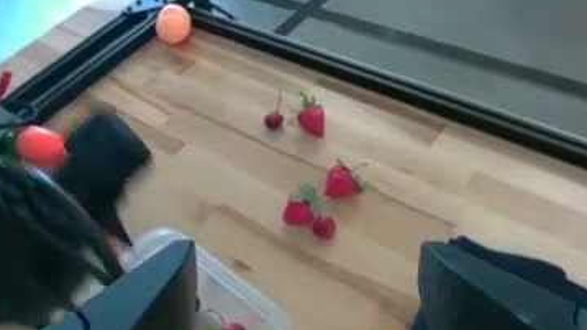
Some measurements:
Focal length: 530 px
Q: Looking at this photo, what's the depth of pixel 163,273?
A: 8.6cm
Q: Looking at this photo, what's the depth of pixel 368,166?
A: 59.0cm
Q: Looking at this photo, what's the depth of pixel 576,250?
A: 49.2cm
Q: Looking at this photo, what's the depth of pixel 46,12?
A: 271.6cm
